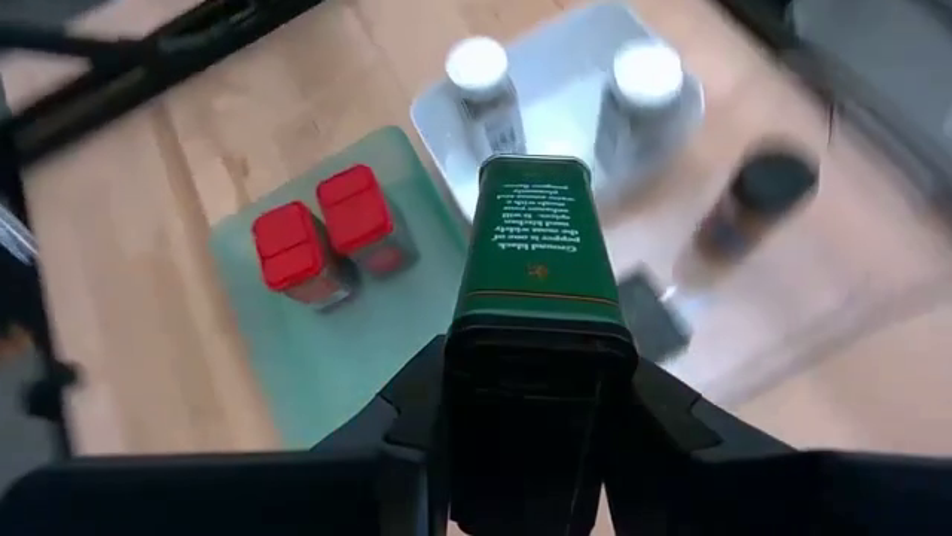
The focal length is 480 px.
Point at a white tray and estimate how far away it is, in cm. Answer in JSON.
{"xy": [560, 57], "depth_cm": 43.6}
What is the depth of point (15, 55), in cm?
61.8
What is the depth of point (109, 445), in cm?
42.9
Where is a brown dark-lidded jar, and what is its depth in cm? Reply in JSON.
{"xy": [775, 179], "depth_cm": 28.7}
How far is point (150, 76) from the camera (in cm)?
54.7
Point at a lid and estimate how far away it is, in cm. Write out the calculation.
Location: (351, 200)
Opposite edges: (326, 221), (383, 196)
Span in the image = sqrt((383 - 326)^2 + (221 - 196)^2) = 62 px
True span ≈ 4.7 cm
Distance = focal length * true span / span in the image = 480 * 4.7 / 62 = 36.4 cm
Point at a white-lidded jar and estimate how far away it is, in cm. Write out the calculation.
Location: (478, 60)
Opposite edges: (461, 104), (515, 90)
Span in the image = sqrt((515 - 461)^2 + (104 - 90)^2) = 56 px
True span ≈ 4.3 cm
Distance = focal length * true span / span in the image = 480 * 4.3 / 56 = 36.9 cm
